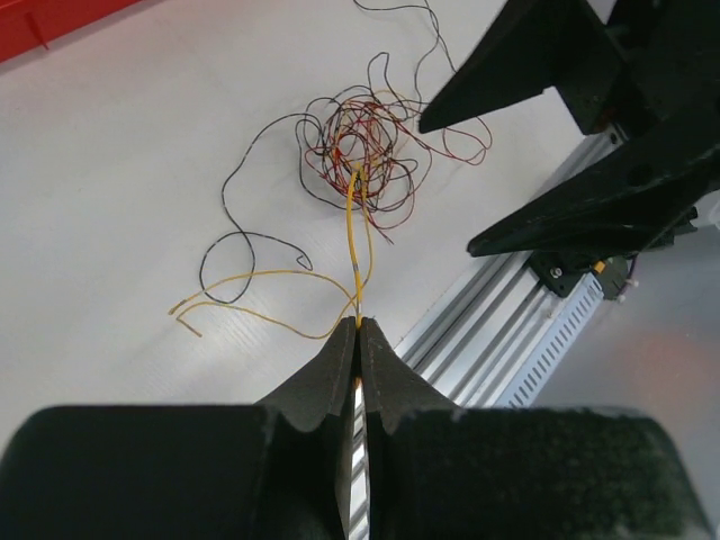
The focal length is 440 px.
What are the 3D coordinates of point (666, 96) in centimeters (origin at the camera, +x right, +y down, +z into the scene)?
(12.7, -7.2, 16.3)

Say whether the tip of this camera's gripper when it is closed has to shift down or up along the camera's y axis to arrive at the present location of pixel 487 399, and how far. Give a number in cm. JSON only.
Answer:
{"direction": "down", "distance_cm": 11.8}

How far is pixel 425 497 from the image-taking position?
0.028 metres

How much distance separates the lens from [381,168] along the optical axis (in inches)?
19.46

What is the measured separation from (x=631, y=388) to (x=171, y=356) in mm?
583

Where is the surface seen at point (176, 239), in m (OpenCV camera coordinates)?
(-0.157, -0.040, 0.408)

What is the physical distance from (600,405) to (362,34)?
0.557 metres

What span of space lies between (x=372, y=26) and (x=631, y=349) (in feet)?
1.803

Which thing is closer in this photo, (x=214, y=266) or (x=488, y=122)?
(x=214, y=266)

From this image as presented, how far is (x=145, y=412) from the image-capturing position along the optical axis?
32mm

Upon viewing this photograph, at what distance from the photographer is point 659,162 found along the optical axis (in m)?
0.145

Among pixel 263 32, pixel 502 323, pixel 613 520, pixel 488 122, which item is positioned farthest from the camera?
pixel 488 122

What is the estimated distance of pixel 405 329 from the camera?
0.474 metres

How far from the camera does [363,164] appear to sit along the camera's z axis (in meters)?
0.491

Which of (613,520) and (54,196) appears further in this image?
(54,196)

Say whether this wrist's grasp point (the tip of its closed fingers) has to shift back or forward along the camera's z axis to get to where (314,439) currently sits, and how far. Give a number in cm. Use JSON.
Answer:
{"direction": "back", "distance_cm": 11.0}

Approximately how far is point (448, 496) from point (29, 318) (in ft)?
1.392

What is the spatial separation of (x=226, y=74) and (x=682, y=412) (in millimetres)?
747

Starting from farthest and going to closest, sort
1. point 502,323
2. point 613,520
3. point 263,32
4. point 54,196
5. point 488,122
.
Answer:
1. point 488,122
2. point 502,323
3. point 263,32
4. point 54,196
5. point 613,520

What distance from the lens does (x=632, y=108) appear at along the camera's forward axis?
0.627 feet

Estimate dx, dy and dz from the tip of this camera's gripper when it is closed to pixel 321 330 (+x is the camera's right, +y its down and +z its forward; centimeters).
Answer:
(-2.2, 3.2, 29.1)

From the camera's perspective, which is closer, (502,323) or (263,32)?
(263,32)

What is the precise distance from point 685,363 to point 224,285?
666 mm

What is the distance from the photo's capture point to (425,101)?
0.533 metres

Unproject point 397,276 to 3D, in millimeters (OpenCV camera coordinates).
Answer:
(58, -6, 480)

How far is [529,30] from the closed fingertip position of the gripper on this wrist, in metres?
0.166

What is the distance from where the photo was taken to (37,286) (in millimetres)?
365
